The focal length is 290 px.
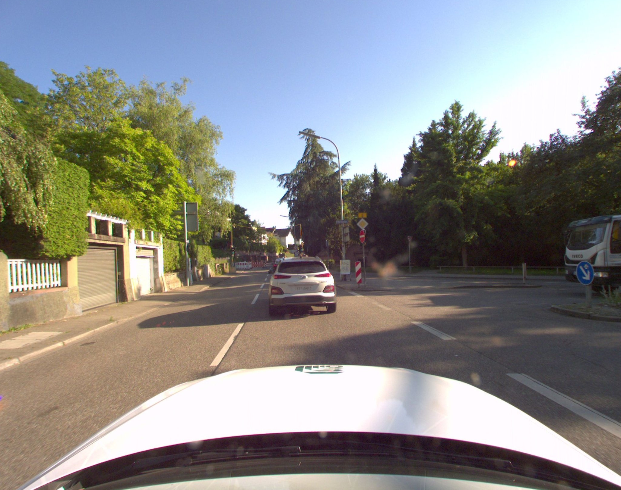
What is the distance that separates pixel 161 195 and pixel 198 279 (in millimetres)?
6817

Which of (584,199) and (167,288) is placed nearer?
(167,288)

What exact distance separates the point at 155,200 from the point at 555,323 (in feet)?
66.4

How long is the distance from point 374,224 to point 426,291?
1646cm

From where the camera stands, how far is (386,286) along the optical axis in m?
14.1

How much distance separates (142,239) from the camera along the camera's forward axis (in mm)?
14160

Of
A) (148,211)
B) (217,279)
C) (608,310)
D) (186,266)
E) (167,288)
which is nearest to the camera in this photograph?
(608,310)

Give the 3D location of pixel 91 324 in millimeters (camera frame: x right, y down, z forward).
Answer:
(-5625, 2034, 7564)

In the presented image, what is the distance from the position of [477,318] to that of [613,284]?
21.5 feet

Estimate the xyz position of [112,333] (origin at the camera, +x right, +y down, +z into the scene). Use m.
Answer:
(-4.60, 2.04, 6.83)

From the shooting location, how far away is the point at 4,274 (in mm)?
6969

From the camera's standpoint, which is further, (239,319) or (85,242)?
(85,242)

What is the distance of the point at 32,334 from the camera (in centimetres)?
654

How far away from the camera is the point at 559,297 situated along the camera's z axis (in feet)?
32.7

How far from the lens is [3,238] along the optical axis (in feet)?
30.3

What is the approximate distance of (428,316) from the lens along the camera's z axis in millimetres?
7206

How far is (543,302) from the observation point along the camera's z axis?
8.87 meters

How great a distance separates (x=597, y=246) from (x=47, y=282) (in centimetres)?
1738

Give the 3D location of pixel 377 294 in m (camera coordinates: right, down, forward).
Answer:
(2.63, 1.94, 11.37)

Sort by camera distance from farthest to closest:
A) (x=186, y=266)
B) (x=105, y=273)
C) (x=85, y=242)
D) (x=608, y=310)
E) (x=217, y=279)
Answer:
(x=217, y=279), (x=186, y=266), (x=105, y=273), (x=85, y=242), (x=608, y=310)

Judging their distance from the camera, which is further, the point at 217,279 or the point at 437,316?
the point at 217,279

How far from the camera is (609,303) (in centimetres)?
774

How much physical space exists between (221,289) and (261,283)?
3.11 m
